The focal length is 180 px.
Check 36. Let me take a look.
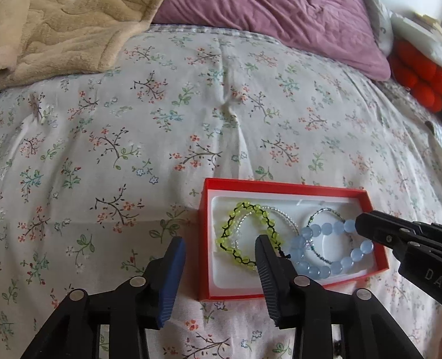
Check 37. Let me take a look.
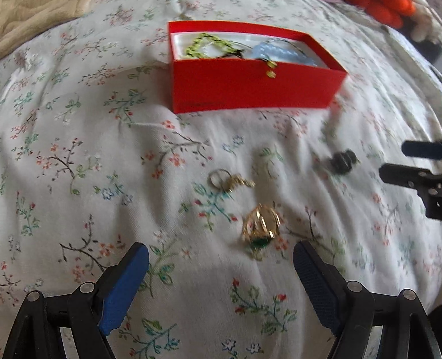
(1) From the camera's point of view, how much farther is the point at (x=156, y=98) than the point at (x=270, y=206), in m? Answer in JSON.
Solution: {"answer_m": 0.027}
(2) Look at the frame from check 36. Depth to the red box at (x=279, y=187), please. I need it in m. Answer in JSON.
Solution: {"answer_m": 0.179}
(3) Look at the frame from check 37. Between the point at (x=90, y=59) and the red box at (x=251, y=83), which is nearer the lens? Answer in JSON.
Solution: {"answer": "red box at (x=251, y=83)"}
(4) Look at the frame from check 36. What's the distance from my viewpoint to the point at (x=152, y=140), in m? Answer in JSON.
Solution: {"answer_m": 0.240}
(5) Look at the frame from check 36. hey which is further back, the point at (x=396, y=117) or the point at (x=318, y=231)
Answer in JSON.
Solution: {"answer": "point at (x=396, y=117)"}
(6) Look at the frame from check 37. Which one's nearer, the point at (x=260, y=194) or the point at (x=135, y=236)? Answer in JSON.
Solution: {"answer": "point at (x=135, y=236)"}
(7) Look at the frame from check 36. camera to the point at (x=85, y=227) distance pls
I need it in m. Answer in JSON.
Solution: {"answer_m": 0.174}
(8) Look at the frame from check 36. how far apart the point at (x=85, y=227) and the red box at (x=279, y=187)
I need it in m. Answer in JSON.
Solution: {"answer_m": 0.192}
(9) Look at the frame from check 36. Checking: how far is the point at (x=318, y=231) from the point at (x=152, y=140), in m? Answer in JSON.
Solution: {"answer_m": 0.207}
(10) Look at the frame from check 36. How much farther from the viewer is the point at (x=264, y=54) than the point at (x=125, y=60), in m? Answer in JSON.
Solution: {"answer_m": 0.057}
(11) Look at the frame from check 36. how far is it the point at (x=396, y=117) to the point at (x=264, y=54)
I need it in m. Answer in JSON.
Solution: {"answer_m": 0.363}
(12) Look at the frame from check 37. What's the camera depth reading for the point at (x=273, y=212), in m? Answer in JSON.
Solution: {"answer_m": 0.153}
